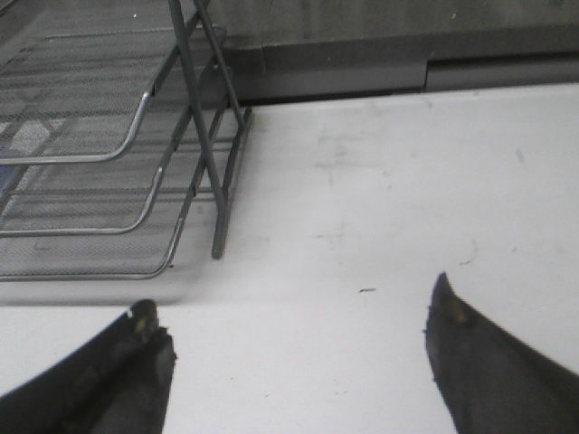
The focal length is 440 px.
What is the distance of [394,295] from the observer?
40.7 centimetres

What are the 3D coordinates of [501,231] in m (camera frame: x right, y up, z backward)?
(0.213, -0.025, -0.445)

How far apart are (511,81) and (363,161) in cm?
25.7

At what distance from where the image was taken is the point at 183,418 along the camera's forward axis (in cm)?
35.1

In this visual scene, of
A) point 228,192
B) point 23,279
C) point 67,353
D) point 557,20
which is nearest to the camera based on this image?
point 67,353

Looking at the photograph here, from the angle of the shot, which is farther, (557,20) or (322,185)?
(557,20)

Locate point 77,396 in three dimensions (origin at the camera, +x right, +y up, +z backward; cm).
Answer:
(-3.3, -3.0, -7.1)

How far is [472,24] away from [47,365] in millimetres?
612

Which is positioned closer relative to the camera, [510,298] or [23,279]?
[510,298]

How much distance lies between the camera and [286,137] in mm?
601

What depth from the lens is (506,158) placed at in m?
0.52

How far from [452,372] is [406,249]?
35.7cm

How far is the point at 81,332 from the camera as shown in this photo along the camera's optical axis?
0.42 meters

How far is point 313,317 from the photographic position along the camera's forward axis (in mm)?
401

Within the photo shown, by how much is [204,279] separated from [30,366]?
0.549 ft

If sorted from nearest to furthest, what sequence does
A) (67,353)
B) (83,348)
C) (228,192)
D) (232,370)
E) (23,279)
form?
(83,348) < (232,370) < (67,353) < (23,279) < (228,192)

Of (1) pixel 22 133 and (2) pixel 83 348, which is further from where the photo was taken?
(1) pixel 22 133

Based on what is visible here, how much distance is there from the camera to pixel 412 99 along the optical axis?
2.069 feet

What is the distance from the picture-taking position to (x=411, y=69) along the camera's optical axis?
613 millimetres

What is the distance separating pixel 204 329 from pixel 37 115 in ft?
0.79

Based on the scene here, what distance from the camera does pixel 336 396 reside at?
0.35 m

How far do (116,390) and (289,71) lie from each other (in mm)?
584

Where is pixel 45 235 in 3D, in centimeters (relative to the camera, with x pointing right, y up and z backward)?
(-19.5, -2.3, -36.3)
